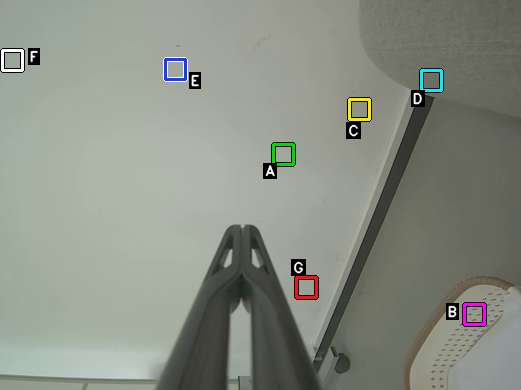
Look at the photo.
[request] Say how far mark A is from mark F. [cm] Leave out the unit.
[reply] 61
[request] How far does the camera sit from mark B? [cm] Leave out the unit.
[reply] 39
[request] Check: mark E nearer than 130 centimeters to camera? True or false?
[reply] true
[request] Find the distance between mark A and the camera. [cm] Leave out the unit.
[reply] 67
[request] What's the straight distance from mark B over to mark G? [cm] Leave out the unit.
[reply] 52
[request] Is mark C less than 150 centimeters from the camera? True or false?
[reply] true
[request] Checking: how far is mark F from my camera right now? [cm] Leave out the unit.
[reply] 51
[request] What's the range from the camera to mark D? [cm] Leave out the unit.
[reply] 28
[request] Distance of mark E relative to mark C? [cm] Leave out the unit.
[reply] 42
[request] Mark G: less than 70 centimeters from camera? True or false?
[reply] false
